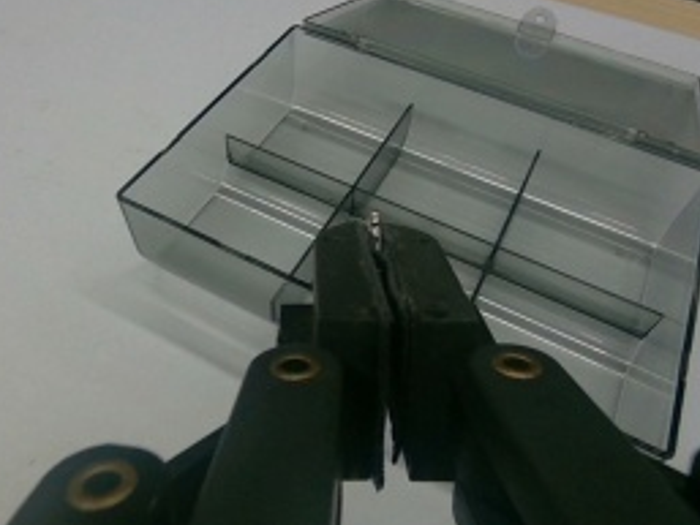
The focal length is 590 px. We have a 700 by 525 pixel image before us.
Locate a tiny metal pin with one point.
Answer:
[374,216]

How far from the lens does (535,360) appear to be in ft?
0.244

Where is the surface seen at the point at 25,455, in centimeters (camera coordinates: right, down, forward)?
(-10.4, 6.2, 18.7)

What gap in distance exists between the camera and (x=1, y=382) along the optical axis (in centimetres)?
20.1

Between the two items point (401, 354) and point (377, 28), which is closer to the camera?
point (401, 354)

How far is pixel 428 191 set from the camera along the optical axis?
0.269m

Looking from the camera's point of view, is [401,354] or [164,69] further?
[164,69]

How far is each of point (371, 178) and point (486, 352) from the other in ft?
0.598

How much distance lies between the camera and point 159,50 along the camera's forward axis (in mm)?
324

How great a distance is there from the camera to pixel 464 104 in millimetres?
262

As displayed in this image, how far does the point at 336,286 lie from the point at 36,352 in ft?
0.546

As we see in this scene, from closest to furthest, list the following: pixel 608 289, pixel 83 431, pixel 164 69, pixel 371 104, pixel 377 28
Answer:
1. pixel 83 431
2. pixel 608 289
3. pixel 371 104
4. pixel 164 69
5. pixel 377 28

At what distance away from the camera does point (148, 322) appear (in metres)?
0.220

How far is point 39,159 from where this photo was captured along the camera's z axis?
0.873 ft

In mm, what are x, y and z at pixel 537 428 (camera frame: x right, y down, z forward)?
(19, 17, 63)

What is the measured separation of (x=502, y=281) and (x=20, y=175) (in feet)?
0.709

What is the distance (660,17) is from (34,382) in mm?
451

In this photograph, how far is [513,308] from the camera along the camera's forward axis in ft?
0.766
